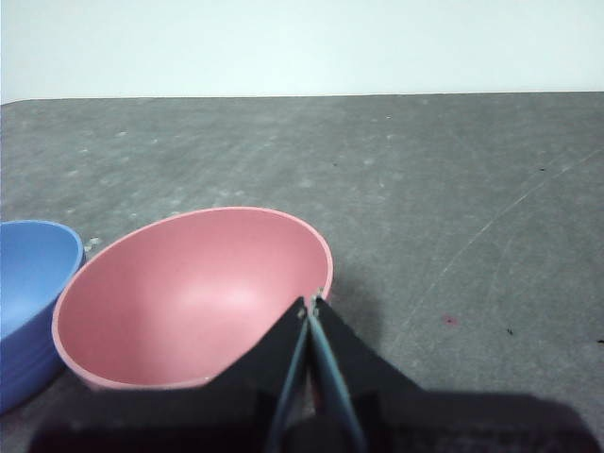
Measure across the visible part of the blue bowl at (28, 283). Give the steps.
Actual size: about 11.3 cm
Edges: (42, 221), (42, 388)
Size in the image = 388 - 221 = 167 px
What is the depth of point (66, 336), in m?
0.20
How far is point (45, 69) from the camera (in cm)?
87.0
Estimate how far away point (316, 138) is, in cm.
59.6
